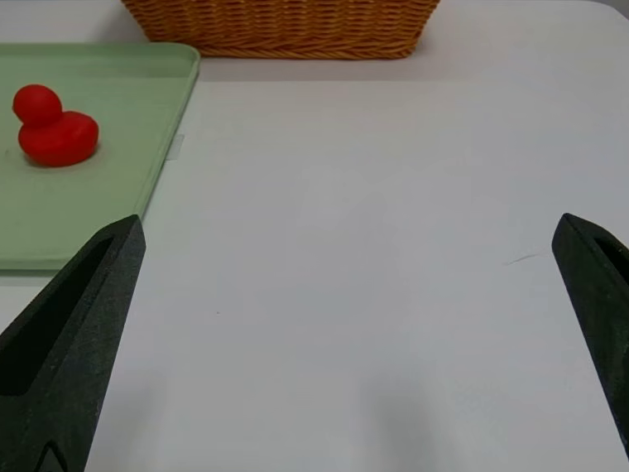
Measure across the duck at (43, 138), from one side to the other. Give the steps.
Real size ~ 3.6 cm
Opposite edges: (29, 160), (63, 110)
Size in pixels = sqrt((63 - 29)**2 + (160 - 110)**2) = 60 px
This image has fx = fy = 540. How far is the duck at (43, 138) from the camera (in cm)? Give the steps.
Depth = focal length * real size / size in pixels = 540 * 3.6 / 60 = 32.4 cm
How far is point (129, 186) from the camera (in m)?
0.310
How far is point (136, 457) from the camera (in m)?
0.193
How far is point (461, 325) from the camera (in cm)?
23.7
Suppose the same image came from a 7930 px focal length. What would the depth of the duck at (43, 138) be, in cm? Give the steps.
Depth = focal length * real size / size in pixels = 7930 * 3.6 / 60 = 475.8 cm
